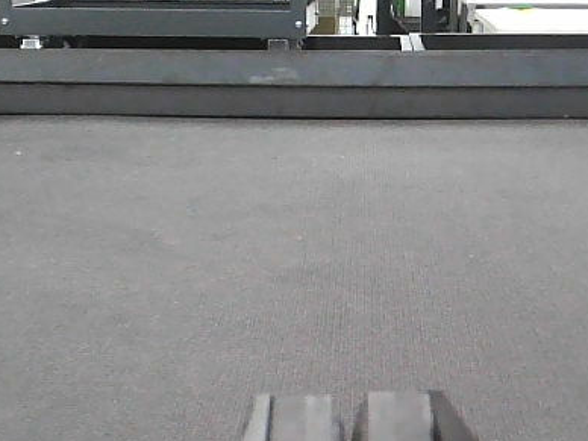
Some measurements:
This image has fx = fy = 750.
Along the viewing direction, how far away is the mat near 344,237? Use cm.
59.2

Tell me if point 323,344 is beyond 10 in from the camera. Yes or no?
yes

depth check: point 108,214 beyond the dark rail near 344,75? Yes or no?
no

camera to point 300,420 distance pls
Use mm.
101

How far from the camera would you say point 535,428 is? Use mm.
355

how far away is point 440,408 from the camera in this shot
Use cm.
10.6

